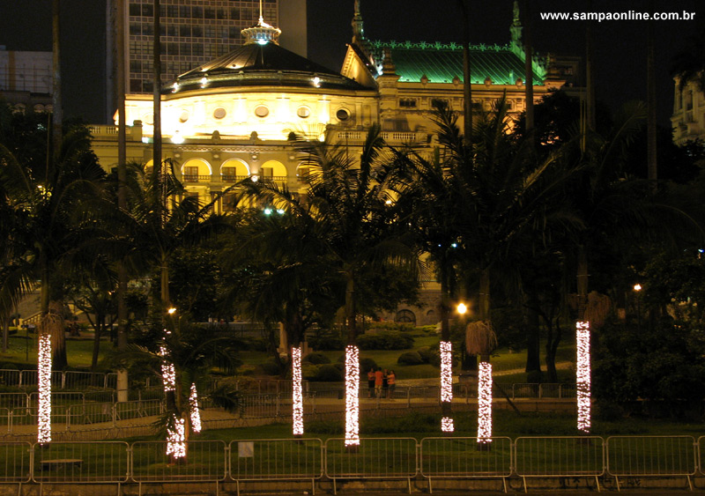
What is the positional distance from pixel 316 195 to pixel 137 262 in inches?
194

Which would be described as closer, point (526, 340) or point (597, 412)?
point (597, 412)

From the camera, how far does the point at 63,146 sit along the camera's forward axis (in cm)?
2753

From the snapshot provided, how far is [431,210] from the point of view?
26.6 m

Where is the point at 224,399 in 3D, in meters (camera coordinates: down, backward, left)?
(3.58, -24.73, 3.03)

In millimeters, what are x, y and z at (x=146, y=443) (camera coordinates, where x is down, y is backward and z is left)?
(4606, -24656, 4845)

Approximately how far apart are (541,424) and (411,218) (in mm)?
8285

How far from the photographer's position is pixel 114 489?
21500 mm

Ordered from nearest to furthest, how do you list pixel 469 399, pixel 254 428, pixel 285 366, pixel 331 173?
1. pixel 331 173
2. pixel 254 428
3. pixel 469 399
4. pixel 285 366

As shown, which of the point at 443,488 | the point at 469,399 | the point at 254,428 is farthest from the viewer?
the point at 469,399

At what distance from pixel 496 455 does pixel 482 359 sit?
120 inches

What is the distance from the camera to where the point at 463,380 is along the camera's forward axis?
144ft

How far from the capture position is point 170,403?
2430 cm

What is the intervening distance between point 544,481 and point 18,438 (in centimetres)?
1428

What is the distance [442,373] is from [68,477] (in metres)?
11.5

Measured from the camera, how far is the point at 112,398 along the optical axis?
32719 mm

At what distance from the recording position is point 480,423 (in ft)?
82.7

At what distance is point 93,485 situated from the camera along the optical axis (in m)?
21.5

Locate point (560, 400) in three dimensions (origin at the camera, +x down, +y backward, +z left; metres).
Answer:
(5.48, -37.62, -7.49)

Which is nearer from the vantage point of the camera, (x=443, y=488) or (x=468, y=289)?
(x=443, y=488)

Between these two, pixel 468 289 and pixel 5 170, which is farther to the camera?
pixel 468 289

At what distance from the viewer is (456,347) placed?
5003 centimetres

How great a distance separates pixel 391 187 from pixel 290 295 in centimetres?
393
